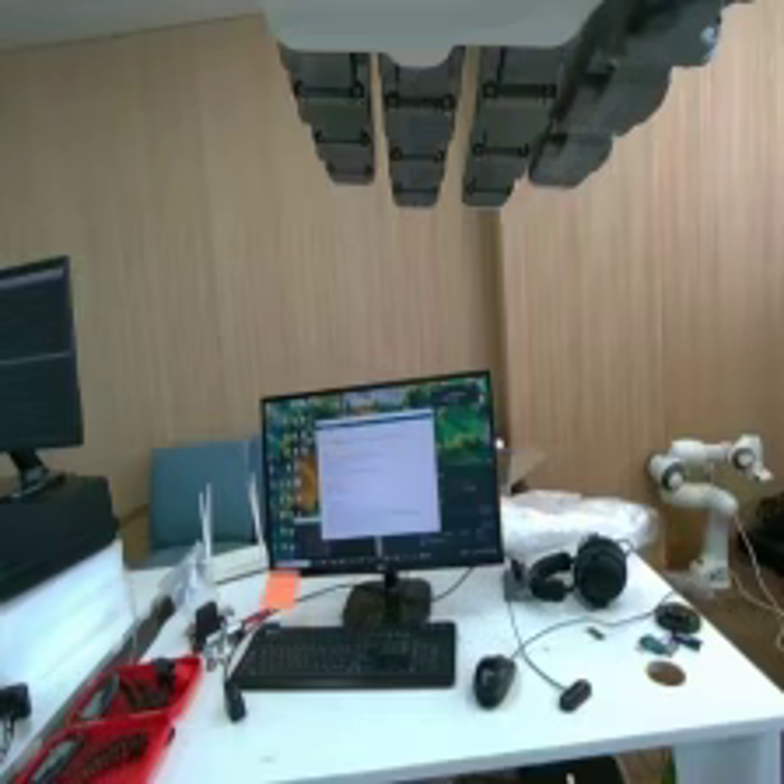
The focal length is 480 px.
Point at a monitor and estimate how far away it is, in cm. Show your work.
Position in the image: (390, 481)
Edges: (268, 505), (495, 490)
Size in pixels = sqrt((495 - 268)**2 + (505 - 490)**2) = 227 px
True size ~ 52.5 cm
Distance from the camera = focal length * true size / size in pixels = 480 * 52.5 / 227 = 111.0 cm
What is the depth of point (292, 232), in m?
2.711
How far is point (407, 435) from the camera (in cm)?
108.5
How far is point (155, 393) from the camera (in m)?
2.729
